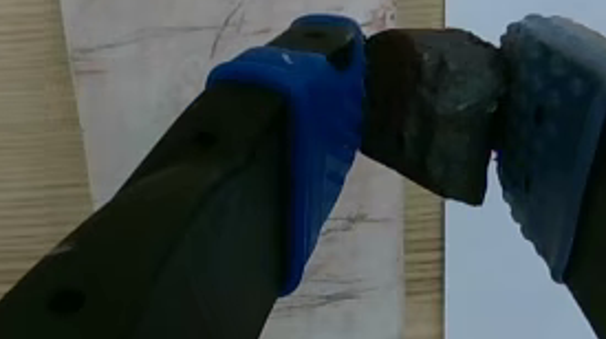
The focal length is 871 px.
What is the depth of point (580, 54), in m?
0.125
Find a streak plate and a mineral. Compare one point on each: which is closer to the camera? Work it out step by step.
Streak plate: pixel (217, 14), depth: about 16.2 cm
Mineral: pixel (424, 107), depth: about 14.1 cm
Depths: 14.1 < 16.2
Closer: mineral
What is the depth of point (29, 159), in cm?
18.1
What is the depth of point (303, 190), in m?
0.125
